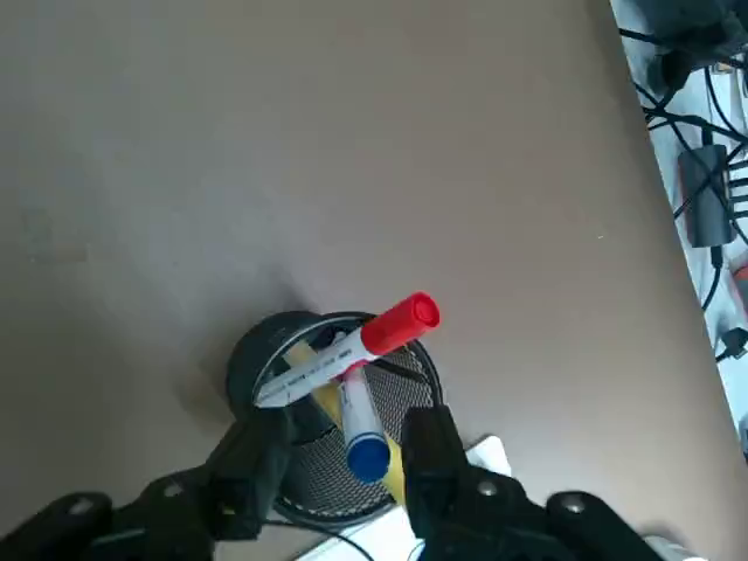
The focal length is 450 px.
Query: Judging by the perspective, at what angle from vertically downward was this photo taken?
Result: 24 degrees
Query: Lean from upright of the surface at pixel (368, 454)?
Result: 66 degrees
